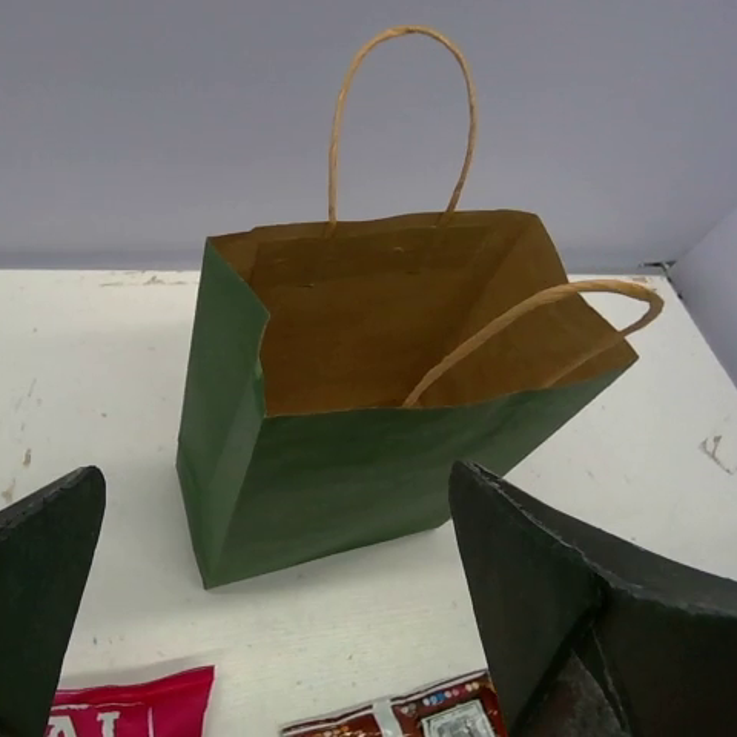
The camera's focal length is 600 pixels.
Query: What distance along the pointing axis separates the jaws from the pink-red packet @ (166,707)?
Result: approximately 12 mm
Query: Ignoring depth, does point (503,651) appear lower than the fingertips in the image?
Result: yes
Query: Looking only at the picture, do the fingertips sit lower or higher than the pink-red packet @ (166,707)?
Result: higher
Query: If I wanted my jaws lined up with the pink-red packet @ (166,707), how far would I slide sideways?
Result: left by 83 mm
